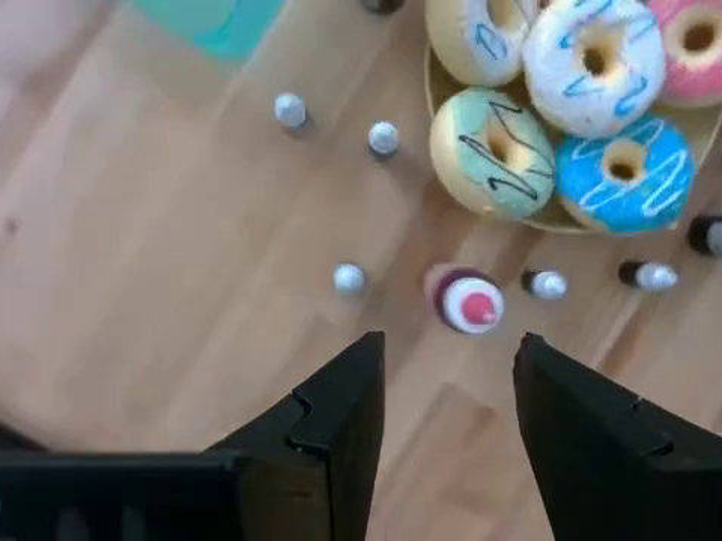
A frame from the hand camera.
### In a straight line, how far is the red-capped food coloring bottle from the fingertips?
0.13m

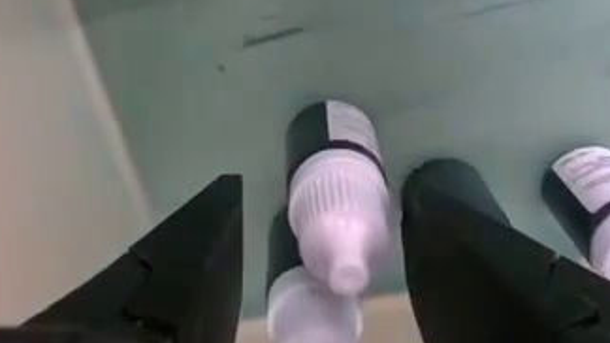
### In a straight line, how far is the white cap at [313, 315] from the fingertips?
0.02m

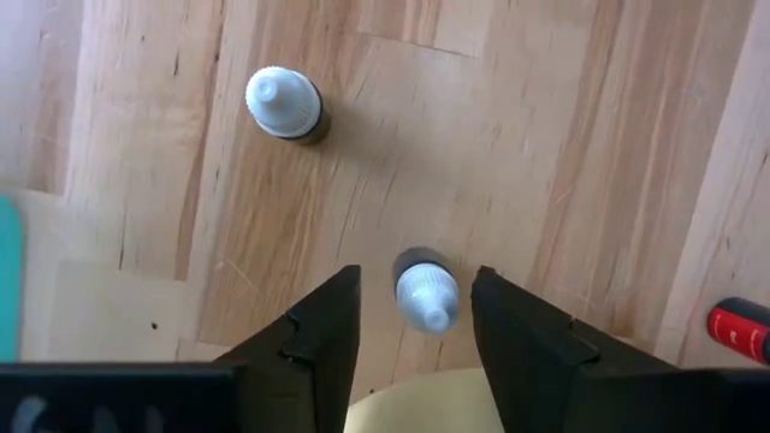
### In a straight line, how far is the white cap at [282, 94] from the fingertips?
0.06m

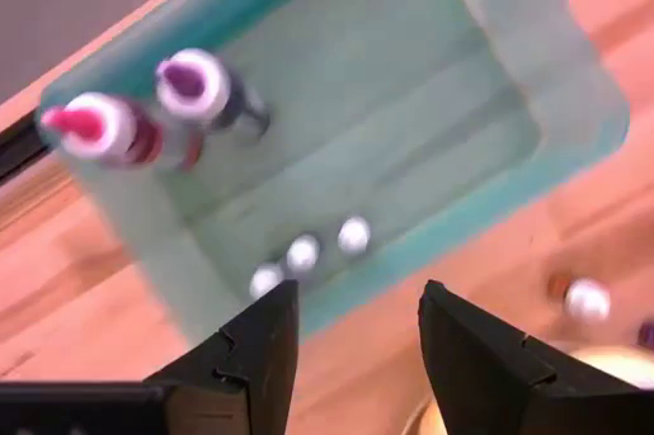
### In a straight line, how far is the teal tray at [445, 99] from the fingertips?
0.20m

